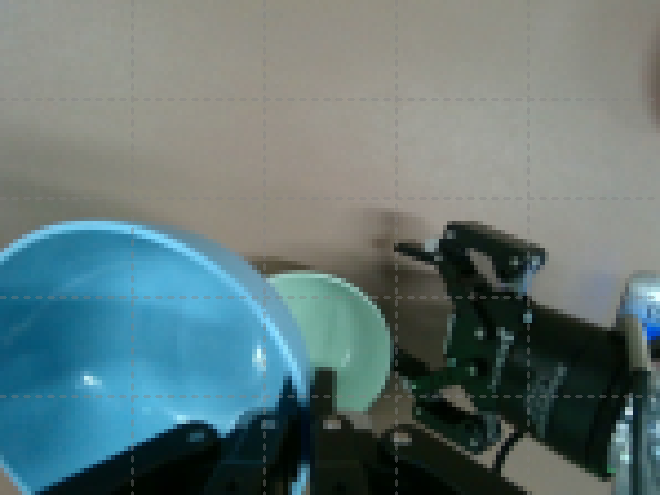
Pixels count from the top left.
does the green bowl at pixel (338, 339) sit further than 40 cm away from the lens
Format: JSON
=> {"answer": false}
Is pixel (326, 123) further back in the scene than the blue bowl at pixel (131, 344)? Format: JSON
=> {"answer": true}
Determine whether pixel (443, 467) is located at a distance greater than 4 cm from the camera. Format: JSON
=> {"answer": true}
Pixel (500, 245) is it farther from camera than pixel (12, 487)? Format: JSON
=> {"answer": false}
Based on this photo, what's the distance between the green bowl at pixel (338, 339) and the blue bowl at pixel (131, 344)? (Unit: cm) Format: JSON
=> {"answer_cm": 18.3}
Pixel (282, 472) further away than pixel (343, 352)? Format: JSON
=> {"answer": false}
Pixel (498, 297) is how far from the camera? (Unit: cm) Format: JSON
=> {"answer_cm": 24.8}
